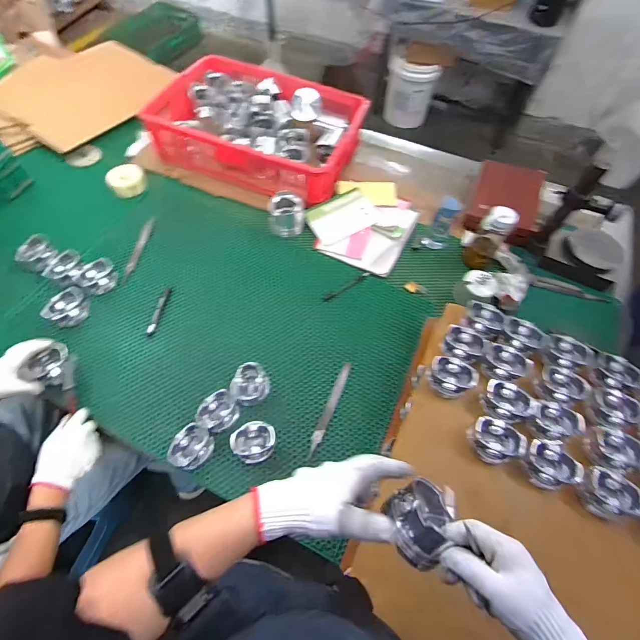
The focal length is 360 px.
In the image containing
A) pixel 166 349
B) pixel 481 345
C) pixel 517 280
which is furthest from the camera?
pixel 517 280

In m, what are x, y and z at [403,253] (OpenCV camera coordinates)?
(0.239, -0.191, 1.019)

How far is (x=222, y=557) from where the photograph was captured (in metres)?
0.32

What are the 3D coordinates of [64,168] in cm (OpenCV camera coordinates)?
(-81.4, -48.3, 113.5)

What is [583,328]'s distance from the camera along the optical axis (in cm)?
111.5

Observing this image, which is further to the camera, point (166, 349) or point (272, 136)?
point (272, 136)

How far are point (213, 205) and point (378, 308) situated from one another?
0.60 meters

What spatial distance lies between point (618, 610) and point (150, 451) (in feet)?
2.79

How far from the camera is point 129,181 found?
3.470 feet

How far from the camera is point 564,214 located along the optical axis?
904 millimetres

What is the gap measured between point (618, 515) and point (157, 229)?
1200 millimetres

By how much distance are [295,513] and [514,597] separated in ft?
0.70

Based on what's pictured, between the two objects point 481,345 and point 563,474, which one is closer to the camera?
point 563,474

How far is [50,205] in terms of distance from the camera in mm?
1136

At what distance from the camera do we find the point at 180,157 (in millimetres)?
1137

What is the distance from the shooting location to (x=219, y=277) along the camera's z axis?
95.4 centimetres

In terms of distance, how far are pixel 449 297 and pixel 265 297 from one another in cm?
48.7

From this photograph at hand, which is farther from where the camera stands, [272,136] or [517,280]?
[272,136]

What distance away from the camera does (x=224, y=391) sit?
769 millimetres

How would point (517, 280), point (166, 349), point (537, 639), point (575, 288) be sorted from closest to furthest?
point (537, 639) < point (166, 349) < point (517, 280) < point (575, 288)

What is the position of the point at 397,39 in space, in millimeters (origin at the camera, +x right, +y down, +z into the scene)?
(434, -1570, 1992)

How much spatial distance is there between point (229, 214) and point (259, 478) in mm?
746

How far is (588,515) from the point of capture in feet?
1.96
